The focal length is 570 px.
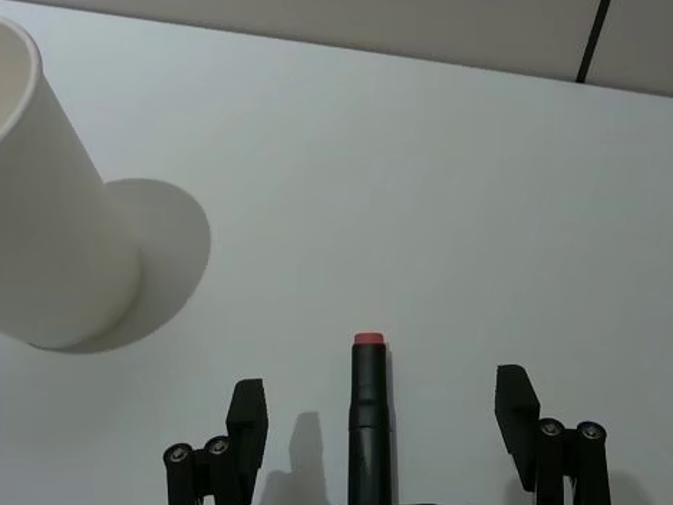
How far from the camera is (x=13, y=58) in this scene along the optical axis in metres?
0.193

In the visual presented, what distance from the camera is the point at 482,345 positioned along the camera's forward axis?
0.819 feet

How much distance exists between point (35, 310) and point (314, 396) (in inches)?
4.51

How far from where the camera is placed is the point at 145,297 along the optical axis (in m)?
0.272

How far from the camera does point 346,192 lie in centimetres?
29.2

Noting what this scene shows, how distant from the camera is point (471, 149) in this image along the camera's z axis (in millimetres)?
297

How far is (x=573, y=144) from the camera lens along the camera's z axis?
0.294 metres

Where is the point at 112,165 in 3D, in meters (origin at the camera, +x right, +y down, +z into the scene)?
(-0.126, -0.049, 0.322)

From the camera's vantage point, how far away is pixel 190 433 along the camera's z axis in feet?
0.790

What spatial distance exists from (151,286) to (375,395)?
4.82 inches

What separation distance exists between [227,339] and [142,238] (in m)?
0.072

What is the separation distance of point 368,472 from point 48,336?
0.477 ft

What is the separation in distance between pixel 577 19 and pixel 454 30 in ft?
0.220

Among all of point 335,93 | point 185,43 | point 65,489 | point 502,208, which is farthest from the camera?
point 185,43

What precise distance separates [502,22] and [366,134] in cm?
9.7

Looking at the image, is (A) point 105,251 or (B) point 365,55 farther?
(B) point 365,55

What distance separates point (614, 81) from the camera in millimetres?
307

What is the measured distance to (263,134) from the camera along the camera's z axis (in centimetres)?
31.9

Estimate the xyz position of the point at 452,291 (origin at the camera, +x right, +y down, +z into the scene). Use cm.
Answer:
(5.5, 1.8, 26.4)

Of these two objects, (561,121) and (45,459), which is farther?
(561,121)

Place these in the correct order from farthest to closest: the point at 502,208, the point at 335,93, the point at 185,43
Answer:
1. the point at 185,43
2. the point at 335,93
3. the point at 502,208

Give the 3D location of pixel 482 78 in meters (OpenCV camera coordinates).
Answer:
(0.085, -0.101, 0.318)

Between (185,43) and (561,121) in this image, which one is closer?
(561,121)
